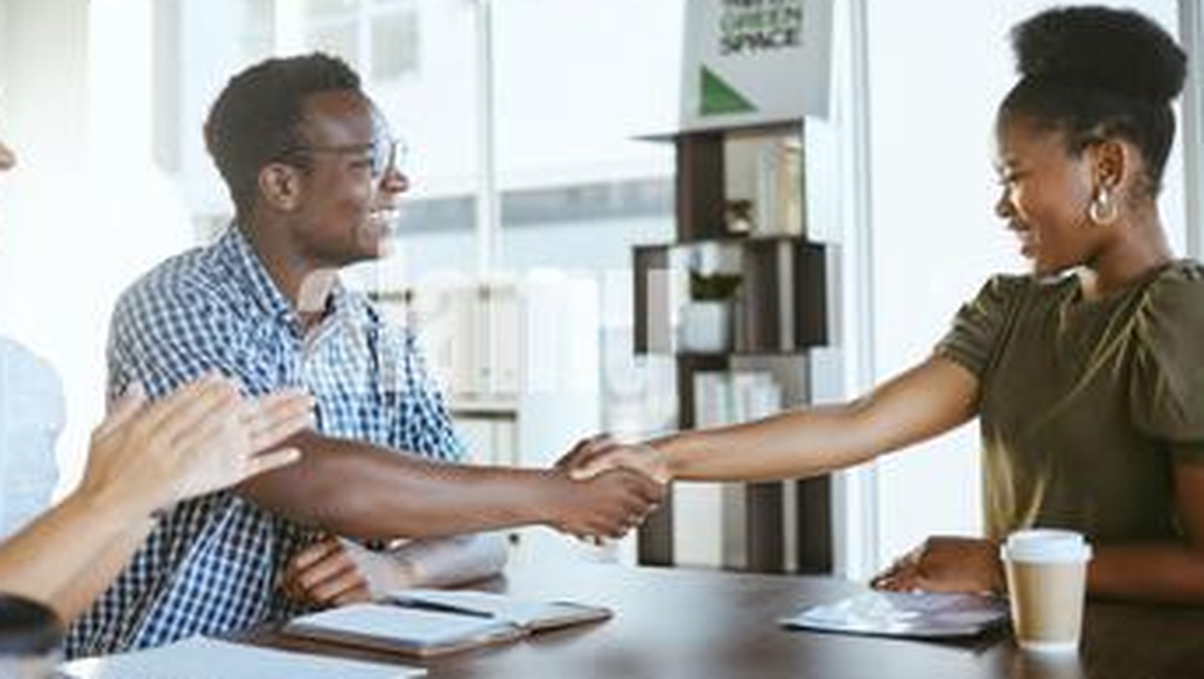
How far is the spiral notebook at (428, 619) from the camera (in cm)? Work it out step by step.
Opposite edges: (289, 621), (610, 619)
True span across the line of sight ~ 36.3 cm
Span in the image = sqrt((610 - 289)**2 + (621 - 619)**2) = 321 px
Focal length ~ 1470 px
Distance = focal length * true span / span in the image = 1470 * 36.3 / 321 = 166.2 cm
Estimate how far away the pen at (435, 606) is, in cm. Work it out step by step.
Opposite edges: (388, 598), (496, 614)
True span across the line of sight ~ 13.3 cm
Span in the image = sqrt((496 - 388)**2 + (614 - 598)**2) = 109 px
Distance = focal length * true span / span in the image = 1470 * 13.3 / 109 = 179.4 cm
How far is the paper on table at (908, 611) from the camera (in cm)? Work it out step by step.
Opposite edges: (787, 616), (1004, 626)
True span across the line of sight ~ 25.0 cm
Span in the image = sqrt((1004 - 787)**2 + (626 - 616)**2) = 217 px
Distance = focal length * true span / span in the image = 1470 * 25.0 / 217 = 169.4 cm
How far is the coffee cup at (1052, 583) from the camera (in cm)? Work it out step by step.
Opposite edges: (1046, 529), (1046, 653)
True span across the line of sight ~ 12.6 cm
Span in the image = 653 - 529 = 124 px
Distance = focal length * true span / span in the image = 1470 * 12.6 / 124 = 149.4 cm
